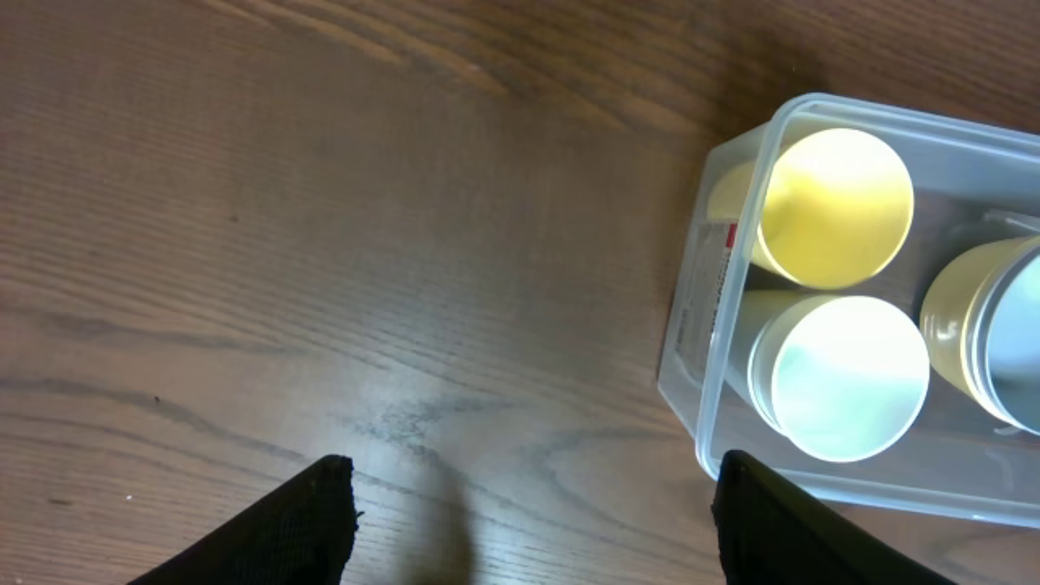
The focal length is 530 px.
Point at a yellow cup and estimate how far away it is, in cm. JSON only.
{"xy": [839, 194], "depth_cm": 28.1}
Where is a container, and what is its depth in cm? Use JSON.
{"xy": [959, 470], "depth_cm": 37.4}
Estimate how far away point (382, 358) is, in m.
0.329
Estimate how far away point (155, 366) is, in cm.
31.8
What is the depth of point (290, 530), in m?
0.072
